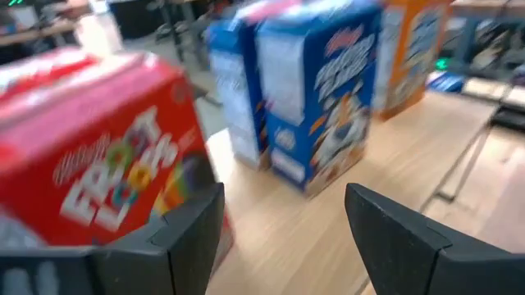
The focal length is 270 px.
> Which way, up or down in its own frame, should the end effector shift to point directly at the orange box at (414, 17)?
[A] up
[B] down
A
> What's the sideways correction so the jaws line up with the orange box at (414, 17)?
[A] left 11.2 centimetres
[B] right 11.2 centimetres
B
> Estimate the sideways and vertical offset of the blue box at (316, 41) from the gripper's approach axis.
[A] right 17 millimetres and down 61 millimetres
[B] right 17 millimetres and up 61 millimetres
B
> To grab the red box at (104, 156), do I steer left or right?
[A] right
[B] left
B
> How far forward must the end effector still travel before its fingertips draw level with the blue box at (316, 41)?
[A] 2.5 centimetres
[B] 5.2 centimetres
B
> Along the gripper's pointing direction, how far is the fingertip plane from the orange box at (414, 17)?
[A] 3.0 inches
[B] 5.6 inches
B
